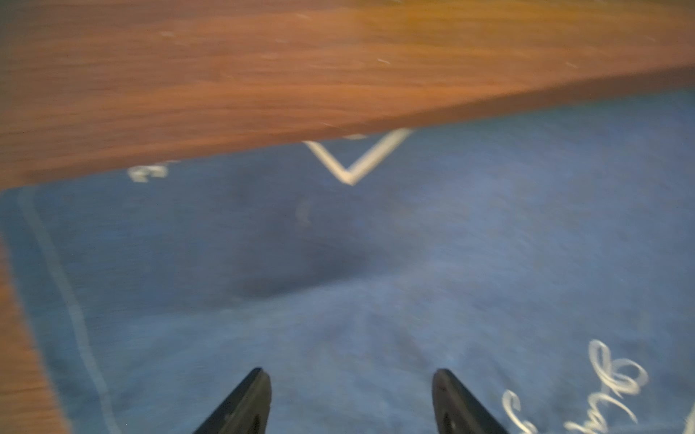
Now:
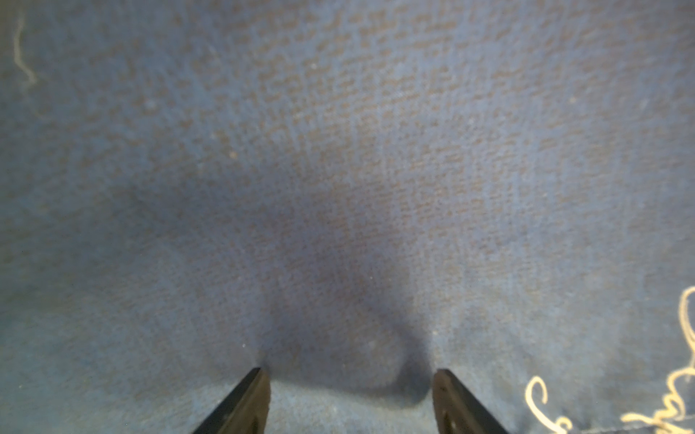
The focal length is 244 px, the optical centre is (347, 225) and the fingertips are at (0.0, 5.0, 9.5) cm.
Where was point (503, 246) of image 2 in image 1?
[489, 307]
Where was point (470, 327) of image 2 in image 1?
[470, 354]
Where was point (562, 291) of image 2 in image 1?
[523, 337]
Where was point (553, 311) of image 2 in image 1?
[519, 349]
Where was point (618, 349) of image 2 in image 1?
[559, 378]
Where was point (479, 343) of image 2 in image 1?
[476, 365]
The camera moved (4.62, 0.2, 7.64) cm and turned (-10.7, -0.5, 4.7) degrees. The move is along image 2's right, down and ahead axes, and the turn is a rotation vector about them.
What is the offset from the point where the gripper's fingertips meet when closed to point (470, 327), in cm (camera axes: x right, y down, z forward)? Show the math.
In image 1: (470, 354)
Lens distortion: small, but non-square pixels can throw off triangulation
Depth ≈ 9.6 cm
Right of the camera ≈ 4.8 cm
Down from the camera ≈ 3.7 cm
Offset = (right, down, depth) - fingertips = (4.8, 3.7, 9.6) - (0.0, 5.0, 9.5) = (4.8, -1.3, 0.1) cm
Between the fingers? maybe
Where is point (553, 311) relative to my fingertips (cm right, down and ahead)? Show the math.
In image 1: (519, 349)
Lens distortion: small, but non-square pixels can throw off triangulation
Depth ≈ 9.4 cm
Right of the camera ≈ 8.0 cm
Down from the camera ≈ 3.1 cm
Offset = (right, down, depth) - fingertips = (8.0, 3.1, 9.4) - (0.0, 5.0, 9.5) = (8.0, -1.9, -0.1) cm
Between the fingers? no
